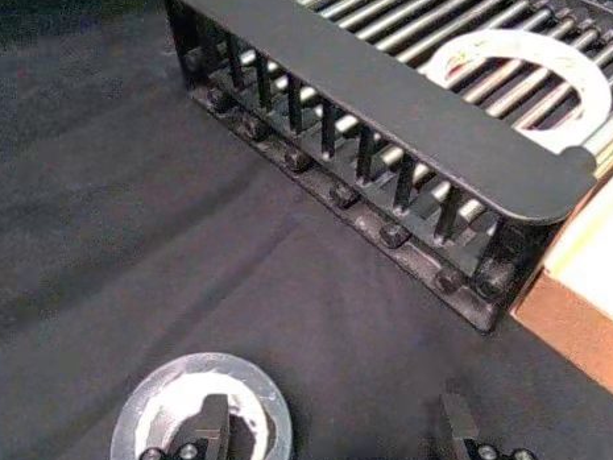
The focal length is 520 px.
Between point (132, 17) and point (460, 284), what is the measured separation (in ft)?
0.952

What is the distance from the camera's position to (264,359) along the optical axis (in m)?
0.209

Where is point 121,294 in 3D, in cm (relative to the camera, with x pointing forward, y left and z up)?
(22.9, 8.1, -2.9)

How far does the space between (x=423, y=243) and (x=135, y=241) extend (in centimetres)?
13.4

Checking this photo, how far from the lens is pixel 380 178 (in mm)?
248

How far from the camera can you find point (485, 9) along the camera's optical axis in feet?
1.099

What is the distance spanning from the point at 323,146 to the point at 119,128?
126 mm

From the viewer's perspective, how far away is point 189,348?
0.697 feet

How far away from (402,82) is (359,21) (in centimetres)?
17.7

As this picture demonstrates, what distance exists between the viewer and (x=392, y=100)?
0.557ft

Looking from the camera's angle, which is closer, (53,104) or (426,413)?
(426,413)

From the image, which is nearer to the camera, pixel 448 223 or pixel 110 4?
pixel 448 223

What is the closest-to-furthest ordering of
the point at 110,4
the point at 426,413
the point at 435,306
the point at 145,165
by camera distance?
the point at 426,413, the point at 435,306, the point at 145,165, the point at 110,4

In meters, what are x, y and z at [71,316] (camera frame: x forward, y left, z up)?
(0.223, 0.101, -0.038)

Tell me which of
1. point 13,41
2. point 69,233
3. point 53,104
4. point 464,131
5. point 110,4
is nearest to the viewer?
point 464,131

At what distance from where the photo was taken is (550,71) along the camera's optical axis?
294 mm

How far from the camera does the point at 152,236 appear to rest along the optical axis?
0.814ft

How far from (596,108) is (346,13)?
16.5 cm

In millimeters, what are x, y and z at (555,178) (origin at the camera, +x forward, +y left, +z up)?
(147, -71, 15)

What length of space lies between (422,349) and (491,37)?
0.190 m

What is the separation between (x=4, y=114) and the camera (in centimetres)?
30.6

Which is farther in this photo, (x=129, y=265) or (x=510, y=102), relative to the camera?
(x=510, y=102)

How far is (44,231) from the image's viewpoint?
25.2 centimetres
